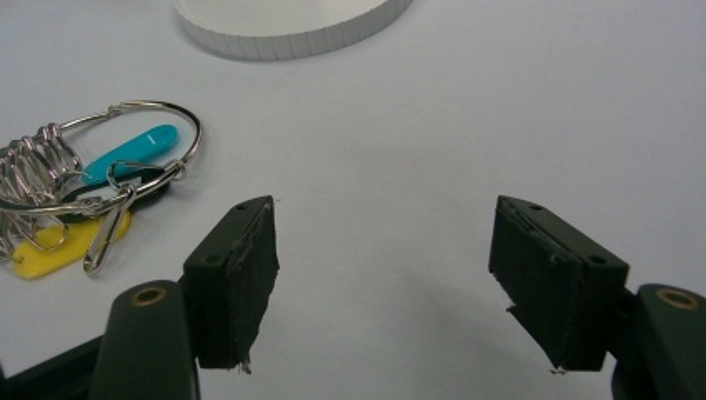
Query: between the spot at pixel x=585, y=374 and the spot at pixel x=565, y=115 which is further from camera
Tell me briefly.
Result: Looks like the spot at pixel x=565, y=115.
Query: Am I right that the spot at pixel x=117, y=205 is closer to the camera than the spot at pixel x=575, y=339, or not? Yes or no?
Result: no
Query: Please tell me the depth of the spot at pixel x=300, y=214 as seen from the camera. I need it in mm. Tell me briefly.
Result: I'd say 154 mm.
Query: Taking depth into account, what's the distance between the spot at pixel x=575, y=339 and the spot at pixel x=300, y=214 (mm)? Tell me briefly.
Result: Around 110 mm, point to point.
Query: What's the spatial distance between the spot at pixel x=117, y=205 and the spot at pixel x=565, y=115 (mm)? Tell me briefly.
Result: Looks like 202 mm.
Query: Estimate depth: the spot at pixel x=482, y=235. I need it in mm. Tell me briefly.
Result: It's roughly 142 mm from the lens.
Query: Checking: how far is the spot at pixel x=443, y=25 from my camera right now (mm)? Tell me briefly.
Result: Around 216 mm.
